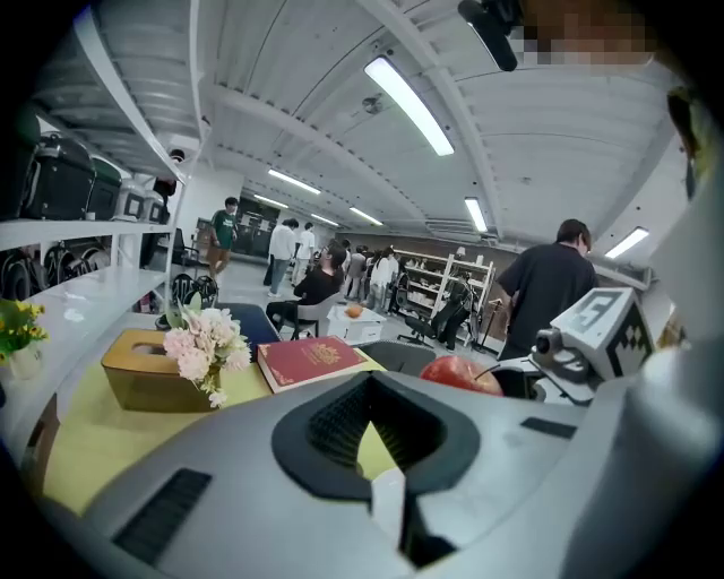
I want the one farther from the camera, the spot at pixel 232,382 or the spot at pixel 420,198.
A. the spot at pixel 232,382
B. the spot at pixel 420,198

B

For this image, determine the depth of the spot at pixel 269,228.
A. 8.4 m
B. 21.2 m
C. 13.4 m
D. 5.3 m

D

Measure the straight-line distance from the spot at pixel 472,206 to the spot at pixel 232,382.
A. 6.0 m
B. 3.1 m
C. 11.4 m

B

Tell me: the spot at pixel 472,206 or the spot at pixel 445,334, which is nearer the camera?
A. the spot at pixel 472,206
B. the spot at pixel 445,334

A

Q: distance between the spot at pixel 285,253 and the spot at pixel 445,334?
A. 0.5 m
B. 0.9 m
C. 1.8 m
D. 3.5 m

D

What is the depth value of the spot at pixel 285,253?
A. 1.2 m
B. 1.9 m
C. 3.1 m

C

